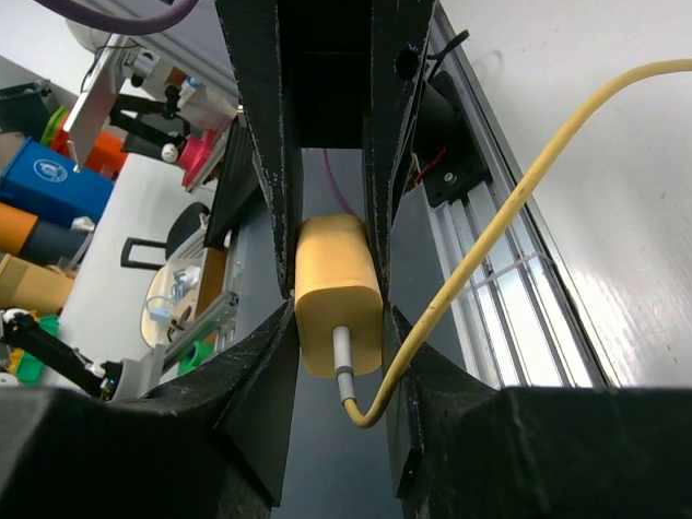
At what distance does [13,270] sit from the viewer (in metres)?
1.954

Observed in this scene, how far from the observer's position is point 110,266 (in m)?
2.052

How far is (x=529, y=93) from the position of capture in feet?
1.363

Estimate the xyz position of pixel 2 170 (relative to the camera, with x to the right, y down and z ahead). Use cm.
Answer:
(-174.0, -44.9, 219.2)

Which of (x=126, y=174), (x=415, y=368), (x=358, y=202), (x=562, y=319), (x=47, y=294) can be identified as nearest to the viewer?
(x=415, y=368)

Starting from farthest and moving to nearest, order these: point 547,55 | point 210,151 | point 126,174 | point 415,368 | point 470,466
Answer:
point 126,174, point 210,151, point 547,55, point 415,368, point 470,466

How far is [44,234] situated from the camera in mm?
2172

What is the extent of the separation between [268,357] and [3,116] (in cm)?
293.9

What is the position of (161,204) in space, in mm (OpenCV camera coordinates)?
(-959, -284, 2240)

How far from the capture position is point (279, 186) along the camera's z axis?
0.484ft

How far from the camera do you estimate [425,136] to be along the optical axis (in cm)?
46.3

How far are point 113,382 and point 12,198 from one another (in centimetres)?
187.3

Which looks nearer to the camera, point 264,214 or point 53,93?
point 264,214

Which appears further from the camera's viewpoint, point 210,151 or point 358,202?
point 210,151

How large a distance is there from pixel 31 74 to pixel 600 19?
9.357ft

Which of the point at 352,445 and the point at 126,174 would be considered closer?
the point at 352,445

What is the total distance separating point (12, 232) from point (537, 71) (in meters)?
2.439

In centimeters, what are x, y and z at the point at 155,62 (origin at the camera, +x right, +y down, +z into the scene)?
(-42.2, -43.7, 95.3)

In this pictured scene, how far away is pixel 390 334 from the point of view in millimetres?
113

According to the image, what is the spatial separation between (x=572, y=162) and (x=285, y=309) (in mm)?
310

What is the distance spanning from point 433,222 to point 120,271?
77.88 inches

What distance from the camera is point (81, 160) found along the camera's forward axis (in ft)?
2.728

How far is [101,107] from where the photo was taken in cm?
84.4
